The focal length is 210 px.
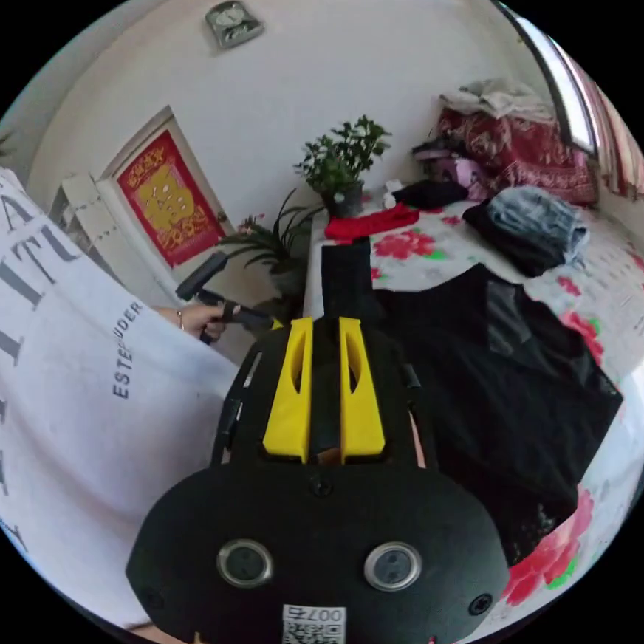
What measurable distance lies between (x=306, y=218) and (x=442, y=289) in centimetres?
92.2

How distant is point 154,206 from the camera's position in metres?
1.042

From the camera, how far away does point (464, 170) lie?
64.3 centimetres

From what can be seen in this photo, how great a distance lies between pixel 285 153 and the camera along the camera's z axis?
2.956 feet

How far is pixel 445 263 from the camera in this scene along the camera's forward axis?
443mm

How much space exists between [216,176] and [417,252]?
1173 millimetres

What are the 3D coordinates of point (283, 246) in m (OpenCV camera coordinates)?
(-0.221, -0.444, 1.153)

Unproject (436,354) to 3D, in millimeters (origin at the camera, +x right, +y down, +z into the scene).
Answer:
(165, 47, 272)

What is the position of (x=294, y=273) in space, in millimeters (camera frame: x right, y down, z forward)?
(-161, -282, 1181)

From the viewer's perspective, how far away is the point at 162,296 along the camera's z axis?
1368mm

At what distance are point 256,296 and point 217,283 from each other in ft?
1.070

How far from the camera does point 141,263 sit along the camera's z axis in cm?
118.4

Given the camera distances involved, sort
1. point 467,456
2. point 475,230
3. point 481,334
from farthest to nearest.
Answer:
point 475,230
point 481,334
point 467,456

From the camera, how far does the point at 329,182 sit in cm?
62.1

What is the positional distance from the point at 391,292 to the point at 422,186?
71.7 cm

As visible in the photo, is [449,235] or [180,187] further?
[180,187]

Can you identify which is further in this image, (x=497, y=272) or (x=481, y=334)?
(x=497, y=272)

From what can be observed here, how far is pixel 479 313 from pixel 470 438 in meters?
0.204

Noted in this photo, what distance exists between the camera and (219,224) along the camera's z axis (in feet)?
4.037

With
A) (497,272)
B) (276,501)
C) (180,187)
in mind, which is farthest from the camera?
(180,187)

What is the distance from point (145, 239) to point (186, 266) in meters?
0.416

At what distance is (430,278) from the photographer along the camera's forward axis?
421 millimetres

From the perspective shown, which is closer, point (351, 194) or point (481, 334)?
point (481, 334)
